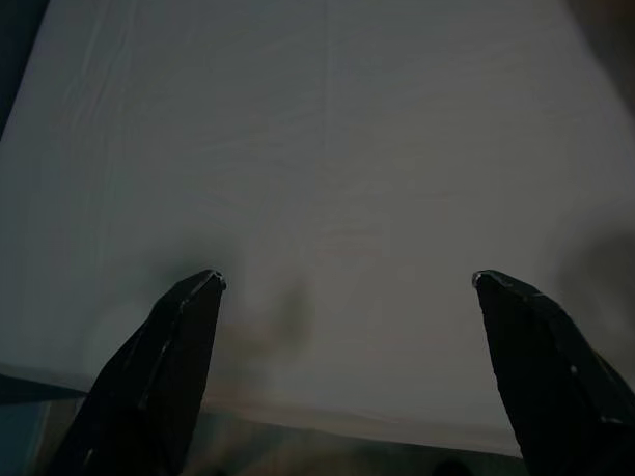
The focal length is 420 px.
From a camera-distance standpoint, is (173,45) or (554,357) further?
(173,45)

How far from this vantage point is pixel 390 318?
31.0 cm

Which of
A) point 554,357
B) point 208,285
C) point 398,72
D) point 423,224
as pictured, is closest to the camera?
point 554,357

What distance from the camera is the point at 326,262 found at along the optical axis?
338 mm

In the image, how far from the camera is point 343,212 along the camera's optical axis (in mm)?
351

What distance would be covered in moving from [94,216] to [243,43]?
0.771 ft

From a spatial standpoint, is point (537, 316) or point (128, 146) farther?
point (128, 146)

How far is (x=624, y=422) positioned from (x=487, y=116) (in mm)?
335

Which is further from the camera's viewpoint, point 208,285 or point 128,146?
point 128,146

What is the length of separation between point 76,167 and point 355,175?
290 mm

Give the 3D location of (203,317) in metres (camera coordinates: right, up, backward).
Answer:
(-0.026, -0.018, -0.097)

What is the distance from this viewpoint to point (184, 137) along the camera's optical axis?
0.42 meters

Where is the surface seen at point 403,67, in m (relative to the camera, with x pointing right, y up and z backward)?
(0.079, 0.158, -0.393)

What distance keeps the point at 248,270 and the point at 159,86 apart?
0.24 m

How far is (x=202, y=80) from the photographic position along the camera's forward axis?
44.4cm

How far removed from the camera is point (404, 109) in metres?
0.38

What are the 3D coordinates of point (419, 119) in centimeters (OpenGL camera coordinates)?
(8.9, 10.3, -36.8)

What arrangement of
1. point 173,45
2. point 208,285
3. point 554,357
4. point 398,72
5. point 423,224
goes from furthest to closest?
1. point 173,45
2. point 398,72
3. point 423,224
4. point 208,285
5. point 554,357

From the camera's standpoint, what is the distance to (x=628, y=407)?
0.06 m

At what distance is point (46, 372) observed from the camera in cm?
36.2

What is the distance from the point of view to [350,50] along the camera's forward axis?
1.359 ft

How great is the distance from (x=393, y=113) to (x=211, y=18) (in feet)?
0.83

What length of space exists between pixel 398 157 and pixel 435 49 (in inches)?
4.67
